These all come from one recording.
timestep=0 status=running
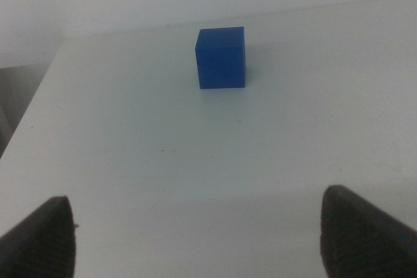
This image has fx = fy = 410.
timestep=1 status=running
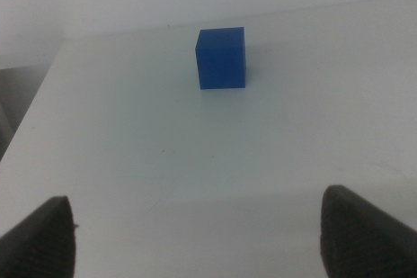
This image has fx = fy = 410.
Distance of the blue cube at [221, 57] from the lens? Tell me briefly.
Its depth is about 41 cm.
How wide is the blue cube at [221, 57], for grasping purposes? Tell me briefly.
It's about 5 cm across.
